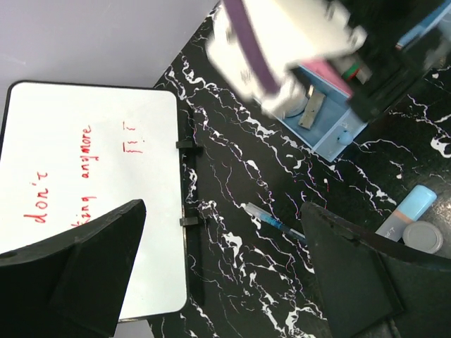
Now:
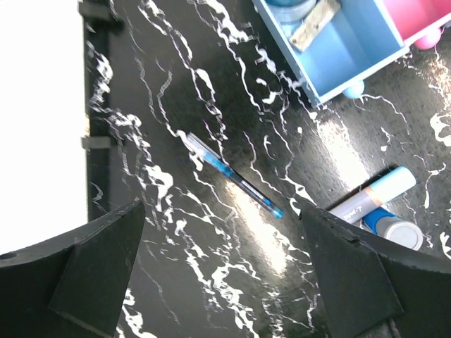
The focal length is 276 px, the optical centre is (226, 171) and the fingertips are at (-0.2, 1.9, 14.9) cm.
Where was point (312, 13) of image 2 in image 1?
[307, 105]
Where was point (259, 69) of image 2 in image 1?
[286, 148]
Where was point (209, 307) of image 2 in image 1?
out of view
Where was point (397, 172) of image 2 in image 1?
[415, 190]
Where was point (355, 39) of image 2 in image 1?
[342, 108]
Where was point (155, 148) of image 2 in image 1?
[227, 219]
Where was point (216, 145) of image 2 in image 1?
[268, 207]
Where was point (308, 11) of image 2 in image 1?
[305, 105]
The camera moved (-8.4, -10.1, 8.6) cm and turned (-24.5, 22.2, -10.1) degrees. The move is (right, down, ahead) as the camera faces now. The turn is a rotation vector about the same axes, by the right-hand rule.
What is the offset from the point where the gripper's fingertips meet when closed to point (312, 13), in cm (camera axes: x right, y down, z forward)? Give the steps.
In image 1: (307, 105)
Lens distortion: small
With the camera's turn undone = (307, 105) rotated by (24.5, -22.2, 10.1) degrees = (226, -28)
Parallax in x = 226 - 312 = -86 px
Pixels from centre = 226 - 226 = 0 px
Depth = (focal length · move right - pixels from centre · move ahead) / parallax = (276 · (-8.4) - 0 · 8.6) / (-86) = (-2318.4 - 0) / (-86) = -2318.4 / (-86) = 27.0 cm
Right of the camera ≈ 8.5 cm
Down from the camera ≈ -15.7 cm
From the fingertips = (right, down, depth) - fingertips = (8.5, -15.7, 27.0) - (-0.2, 1.9, 14.9) = (8.7, -17.6, 12.1) cm
Is that point where the fingertips would close? no
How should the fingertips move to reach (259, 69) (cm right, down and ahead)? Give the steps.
In image 1: (286, 148)
Lens distortion: small
With the camera's turn undone = (286, 148) rotated by (24.5, -22.2, 10.1) degrees = (192, 19)
Parallax in x = 192 - 259 = -67 px
Pixels from centre = 192 - 226 = -34 px
Depth = (focal length · move right - pixels from centre · move ahead) / parallax = (276 · (-8.4) - (-34) · 8.6) / (-67) = (-2318.4 - (-292.4)) / (-67) = -2026 / (-67) = 30.2 cm
Right of the camera = (x - centre x) · depth / focal length = (259 - 226) · 30.2 / 276 = 3.6 cm
Down from the camera = (y - centre y) · depth / focal length = (69 - 171) · 30.2 / 276 = -11.2 cm
From the fingertips = (right, down, depth) - fingertips = (3.6, -11.2, 30.2) - (-0.2, 1.9, 14.9) = (3.8, -13.1, 15.3) cm
Is that point where the fingertips would close? no
